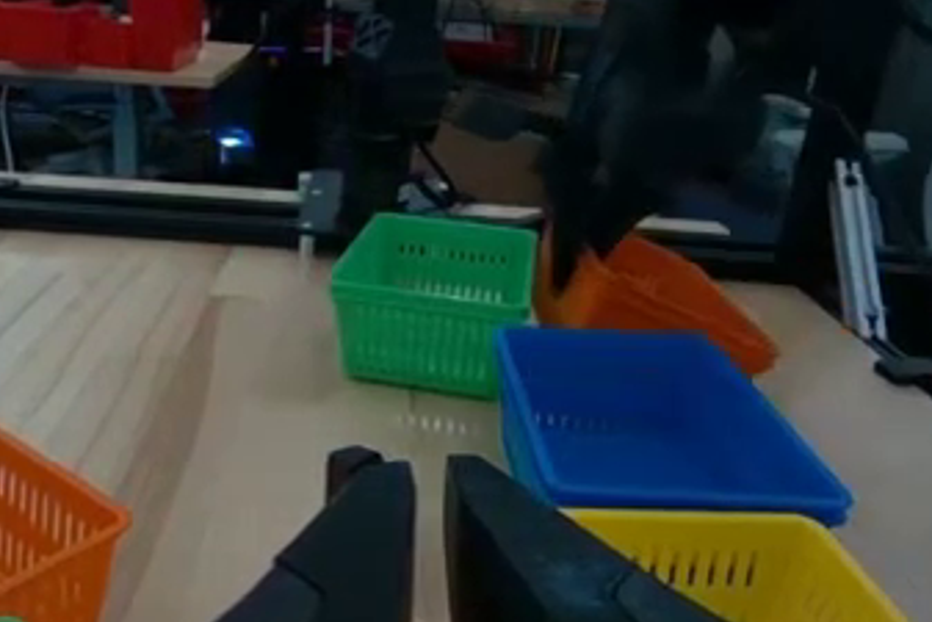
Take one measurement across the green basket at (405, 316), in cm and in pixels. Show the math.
Real size ≈ 11.2 cm
Edges: (333, 288), (527, 318)
Apparent size = √((527 − 333)² + (318 − 288)²) = 196 px
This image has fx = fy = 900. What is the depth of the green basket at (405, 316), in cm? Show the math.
Distance from the camera = focal length × real size ÷ apparent size = 900 × 11.2 ÷ 196 = 51.4 cm
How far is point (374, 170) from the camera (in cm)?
72.5
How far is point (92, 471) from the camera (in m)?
0.433
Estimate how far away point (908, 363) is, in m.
0.611
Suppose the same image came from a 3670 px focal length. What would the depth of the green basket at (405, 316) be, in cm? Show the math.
Distance from the camera = focal length × real size ÷ apparent size = 3670 × 11.2 ÷ 196 = 209.7 cm
